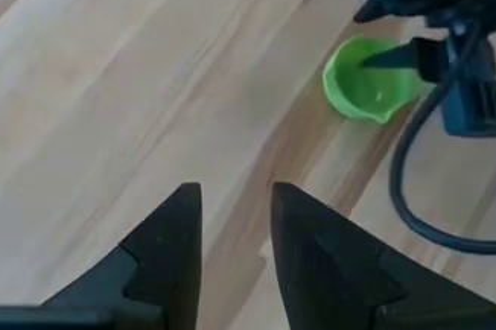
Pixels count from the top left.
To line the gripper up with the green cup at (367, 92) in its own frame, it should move 13 cm to the right and 6 cm down.
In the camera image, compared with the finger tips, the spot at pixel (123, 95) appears higher.
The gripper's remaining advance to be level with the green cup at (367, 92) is 29 cm.
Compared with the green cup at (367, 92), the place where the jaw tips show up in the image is lower.
